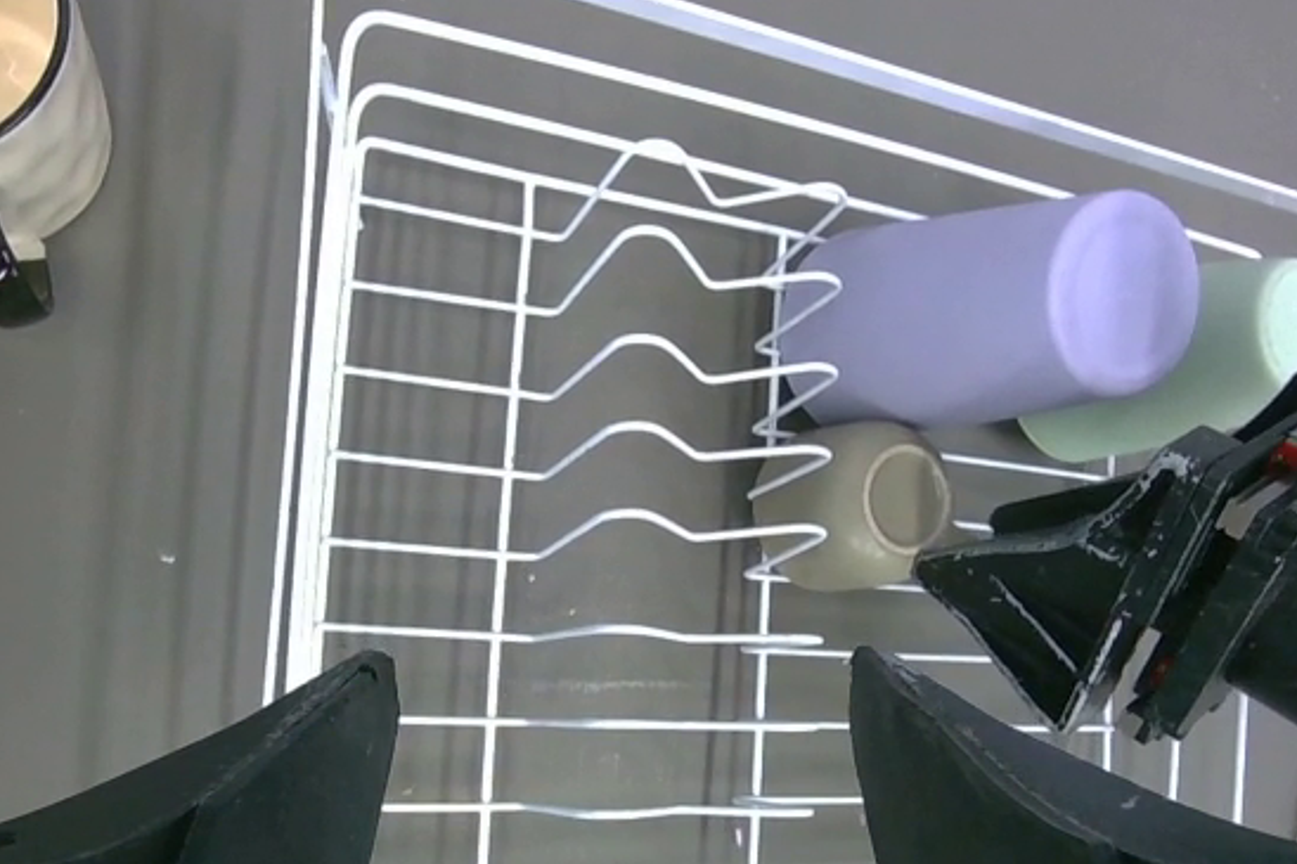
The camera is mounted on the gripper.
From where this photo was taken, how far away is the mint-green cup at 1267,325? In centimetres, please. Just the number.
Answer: 32.9
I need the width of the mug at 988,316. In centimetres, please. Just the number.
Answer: 6.8
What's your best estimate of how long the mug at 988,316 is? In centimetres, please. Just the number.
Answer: 14.6
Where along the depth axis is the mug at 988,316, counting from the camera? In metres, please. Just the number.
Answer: 0.283
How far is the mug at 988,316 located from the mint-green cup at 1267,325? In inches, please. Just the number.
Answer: 5.1
